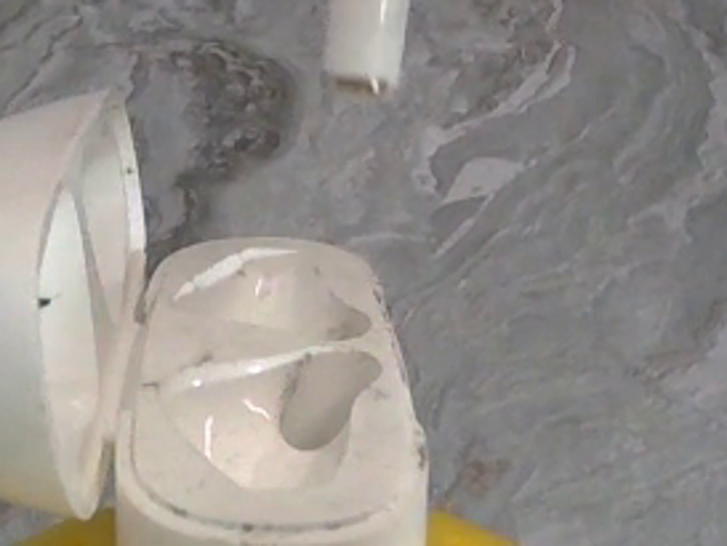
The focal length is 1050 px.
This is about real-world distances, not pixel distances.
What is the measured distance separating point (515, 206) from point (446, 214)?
1.00 inches

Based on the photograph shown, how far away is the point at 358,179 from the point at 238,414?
0.34 meters

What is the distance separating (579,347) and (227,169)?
0.16 metres

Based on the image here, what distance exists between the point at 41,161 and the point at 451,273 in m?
0.29

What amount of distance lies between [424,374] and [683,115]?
0.17 m

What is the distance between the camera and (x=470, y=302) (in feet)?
1.16

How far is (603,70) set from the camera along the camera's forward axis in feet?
1.48

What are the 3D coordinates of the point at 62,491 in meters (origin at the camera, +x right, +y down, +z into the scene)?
(-0.020, 0.015, 0.069)

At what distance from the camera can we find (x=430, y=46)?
0.48 meters

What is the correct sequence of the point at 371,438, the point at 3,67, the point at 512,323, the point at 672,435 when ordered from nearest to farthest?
the point at 371,438, the point at 672,435, the point at 512,323, the point at 3,67

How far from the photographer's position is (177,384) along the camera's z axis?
70mm

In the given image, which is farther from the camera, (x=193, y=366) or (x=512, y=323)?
(x=512, y=323)

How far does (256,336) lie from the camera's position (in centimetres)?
7.6

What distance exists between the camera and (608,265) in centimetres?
36.2

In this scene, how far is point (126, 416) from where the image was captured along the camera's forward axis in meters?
0.07

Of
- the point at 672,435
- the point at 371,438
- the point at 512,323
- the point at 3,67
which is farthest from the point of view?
the point at 3,67

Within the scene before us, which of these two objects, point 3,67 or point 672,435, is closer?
point 672,435

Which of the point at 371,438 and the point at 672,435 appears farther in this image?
the point at 672,435

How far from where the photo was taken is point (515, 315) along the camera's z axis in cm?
34.7

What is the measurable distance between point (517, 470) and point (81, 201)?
24.4cm

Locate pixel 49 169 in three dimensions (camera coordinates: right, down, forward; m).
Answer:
(-0.022, -0.007, 0.072)

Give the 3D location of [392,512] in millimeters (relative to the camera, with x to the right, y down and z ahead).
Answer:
(2, 14, 62)

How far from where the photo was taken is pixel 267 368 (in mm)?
73
